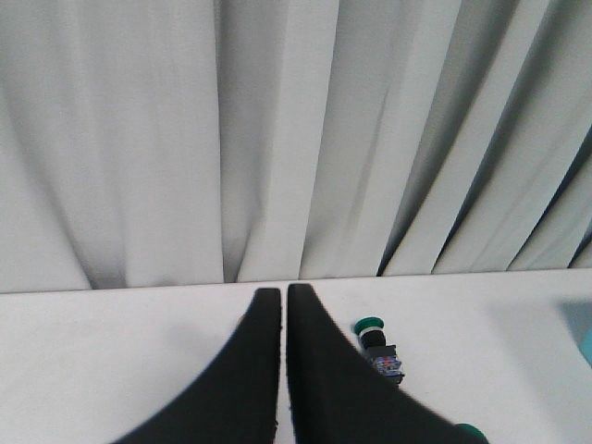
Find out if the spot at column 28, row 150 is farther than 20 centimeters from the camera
yes
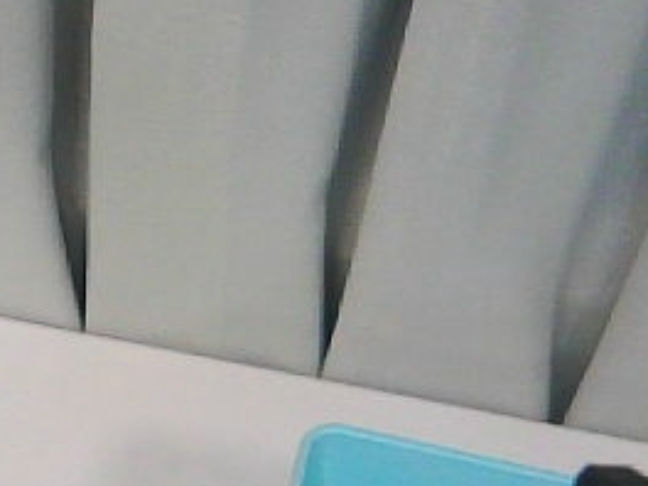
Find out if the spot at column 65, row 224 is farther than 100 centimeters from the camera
no
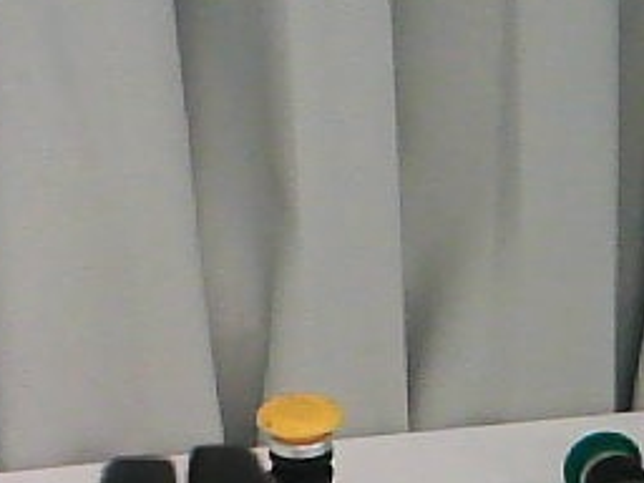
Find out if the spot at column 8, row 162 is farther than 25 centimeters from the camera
yes
